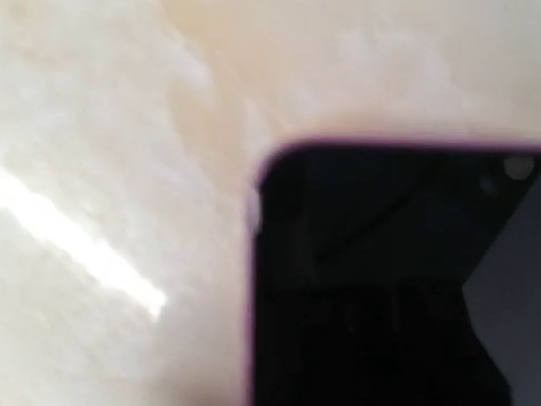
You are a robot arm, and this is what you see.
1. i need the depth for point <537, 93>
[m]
0.118m
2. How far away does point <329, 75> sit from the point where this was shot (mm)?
122mm
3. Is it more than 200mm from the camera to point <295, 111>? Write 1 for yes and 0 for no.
0
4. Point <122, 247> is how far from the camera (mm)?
127mm
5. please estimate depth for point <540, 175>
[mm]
116mm
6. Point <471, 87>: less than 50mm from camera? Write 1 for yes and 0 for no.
0
